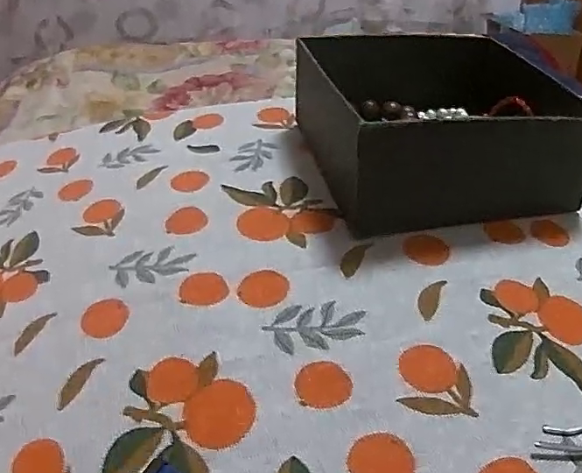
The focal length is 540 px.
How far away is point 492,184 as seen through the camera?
234 millimetres

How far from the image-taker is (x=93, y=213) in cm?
26.7

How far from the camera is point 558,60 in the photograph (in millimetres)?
1739

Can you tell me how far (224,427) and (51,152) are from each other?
0.242m

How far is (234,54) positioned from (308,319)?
122.1 cm

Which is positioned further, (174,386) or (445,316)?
(445,316)

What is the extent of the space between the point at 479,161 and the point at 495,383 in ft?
0.328

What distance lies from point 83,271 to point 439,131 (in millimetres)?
164

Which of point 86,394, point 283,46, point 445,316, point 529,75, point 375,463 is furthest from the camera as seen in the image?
point 283,46

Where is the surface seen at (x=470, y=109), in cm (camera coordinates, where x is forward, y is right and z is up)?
(33.7, 11.5, 8.7)

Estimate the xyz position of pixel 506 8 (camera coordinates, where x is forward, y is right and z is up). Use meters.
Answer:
(2.100, 0.889, 1.040)

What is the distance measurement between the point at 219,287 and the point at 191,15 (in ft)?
6.453

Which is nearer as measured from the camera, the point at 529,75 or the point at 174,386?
the point at 174,386

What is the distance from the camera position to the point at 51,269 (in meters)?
0.234

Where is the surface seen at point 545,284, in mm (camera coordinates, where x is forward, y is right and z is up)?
(214, 109, -19)

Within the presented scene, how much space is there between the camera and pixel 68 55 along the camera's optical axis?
1.259 m

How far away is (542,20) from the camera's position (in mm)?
1702

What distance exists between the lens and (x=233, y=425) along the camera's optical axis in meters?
0.166

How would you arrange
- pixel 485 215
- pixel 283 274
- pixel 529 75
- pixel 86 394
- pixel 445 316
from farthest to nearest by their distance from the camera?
pixel 529 75
pixel 485 215
pixel 283 274
pixel 445 316
pixel 86 394

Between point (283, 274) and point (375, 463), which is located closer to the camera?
point (375, 463)

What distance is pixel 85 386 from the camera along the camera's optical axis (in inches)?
7.07

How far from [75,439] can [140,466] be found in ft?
0.089

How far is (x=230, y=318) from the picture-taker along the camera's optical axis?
0.204 meters
